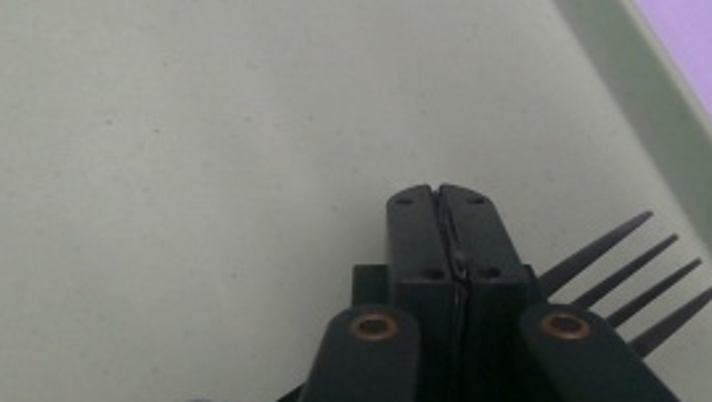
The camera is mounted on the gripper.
Q: Please estimate how far the dark fork at pixel (623, 273) lies from the surface at (670, 374).
A: 2.2 centimetres
Q: The dark fork at pixel (623, 273): more than 30 centimetres from the lens or not? (yes/no)
A: No
Q: Kindly provide the distance between the surface at (308, 273) and the surface at (27, 384).
A: 5.4 centimetres
Q: Where along the depth axis is the surface at (38, 345), counting from the camera?
A: 10.8 centimetres
Q: Say the depth of the surface at (340, 91).
A: 12.6 centimetres
Q: Can you tell if the surface at (27, 384) is more than 20 centimetres away from the camera? (yes/no)
A: No
